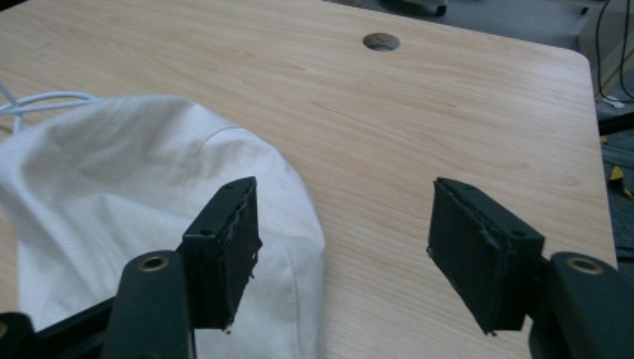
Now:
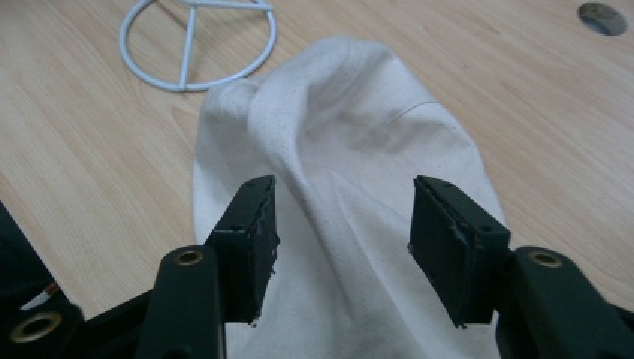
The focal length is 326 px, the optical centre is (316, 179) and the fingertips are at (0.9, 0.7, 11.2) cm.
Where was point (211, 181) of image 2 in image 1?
[34, 254]
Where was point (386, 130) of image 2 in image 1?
[196, 160]
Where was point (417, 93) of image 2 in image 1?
[216, 124]
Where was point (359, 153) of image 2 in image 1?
[180, 187]
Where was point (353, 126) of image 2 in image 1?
[164, 165]
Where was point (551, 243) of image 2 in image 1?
[371, 209]
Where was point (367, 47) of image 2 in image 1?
[143, 97]
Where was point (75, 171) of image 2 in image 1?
out of view
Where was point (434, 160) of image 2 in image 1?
[246, 172]
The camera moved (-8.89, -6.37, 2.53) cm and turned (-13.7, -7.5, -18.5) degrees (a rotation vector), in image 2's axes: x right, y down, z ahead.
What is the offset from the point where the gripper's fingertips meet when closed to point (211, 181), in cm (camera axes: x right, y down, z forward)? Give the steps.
Same point in image 1: (34, 254)
Lens distortion: small
With the camera's turn undone = (34, 254) rotated by (13.7, 7.5, 18.5) degrees = (103, 95)
Shift in x = 103 - 211 = -108 px
Pixels from centre = 103 - 316 = -213 px
Depth = (focal length · move right - pixels from centre · move ahead) / shift = (326 · (-8.89) - (-213) · 2.53) / (-108) = (-2898.14 - (-538.89)) / (-108) = -2359.25 / (-108) = 21.8 cm
Right of the camera = (x - centre x) · depth / focal length = (211 - 316) · 21.8 / 326 = -7.0 cm
Down from the camera = (y - centre y) · depth / focal length = (181 - 179) · 21.8 / 326 = 0.1 cm
From the fingertips = (right, down, depth) - fingertips = (-7.0, 0.1, 21.8) - (0.9, 0.7, 11.2) = (-7.9, -0.6, 10.6) cm
Is that point where the fingertips would close? no
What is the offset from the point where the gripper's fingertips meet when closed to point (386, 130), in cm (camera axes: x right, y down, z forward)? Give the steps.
Same point in image 1: (196, 160)
Lens distortion: small
With the camera's turn undone = (196, 160) rotated by (13.7, 7.5, 18.5) degrees = (262, 51)
Shift in x = 262 - 386 = -124 px
Pixels from centre = 262 - 316 = -54 px
Depth = (focal length · move right - pixels from centre · move ahead) / shift = (326 · (-8.89) - (-54) · 2.53) / (-124) = (-2898.14 - (-136.62)) / (-124) = -2761.52 / (-124) = 22.3 cm
Right of the camera = (x - centre x) · depth / focal length = (386 - 316) · 22.3 / 326 = 4.8 cm
Down from the camera = (y - centre y) · depth / focal length = (130 - 179) · 22.3 / 326 = -3.4 cm
From the fingertips = (right, down, depth) - fingertips = (4.8, -3.4, 22.3) - (0.9, 0.7, 11.2) = (3.9, -4.1, 11.1) cm
Is that point where the fingertips would close? no
